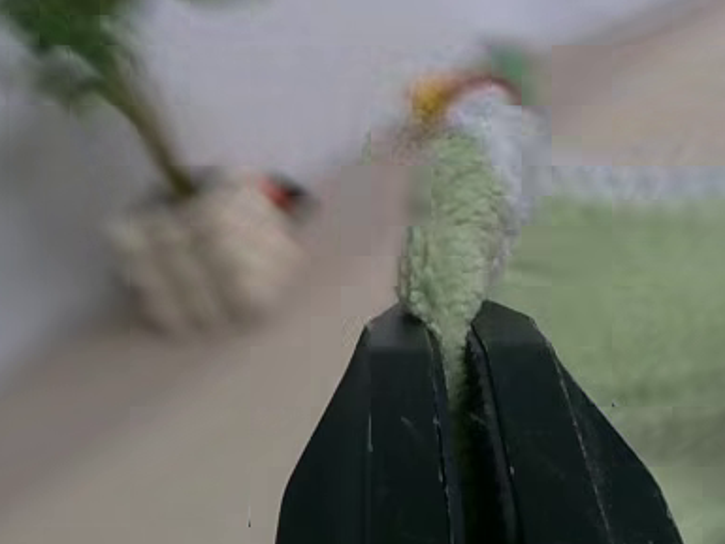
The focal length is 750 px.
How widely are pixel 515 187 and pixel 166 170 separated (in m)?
0.422

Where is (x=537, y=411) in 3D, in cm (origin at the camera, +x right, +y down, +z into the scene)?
(1.6, 1.3, 7.0)

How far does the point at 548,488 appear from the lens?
6.3 centimetres

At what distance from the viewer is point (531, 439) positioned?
0.220ft

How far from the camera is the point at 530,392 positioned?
72 mm

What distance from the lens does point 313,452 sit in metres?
0.070

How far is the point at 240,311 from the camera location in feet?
1.539

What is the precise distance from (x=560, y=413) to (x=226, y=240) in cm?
42.5

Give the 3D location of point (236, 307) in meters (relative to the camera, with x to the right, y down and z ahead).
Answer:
(-0.081, 0.023, 0.476)

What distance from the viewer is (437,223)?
3.59 inches

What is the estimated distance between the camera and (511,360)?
0.075 meters

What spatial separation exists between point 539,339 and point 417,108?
588mm

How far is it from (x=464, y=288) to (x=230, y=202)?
424mm

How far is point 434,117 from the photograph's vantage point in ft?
2.046

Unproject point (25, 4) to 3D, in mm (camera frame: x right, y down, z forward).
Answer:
(-179, -143, 391)

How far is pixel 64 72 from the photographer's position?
16.22 inches

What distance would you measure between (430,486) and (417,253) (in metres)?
0.033
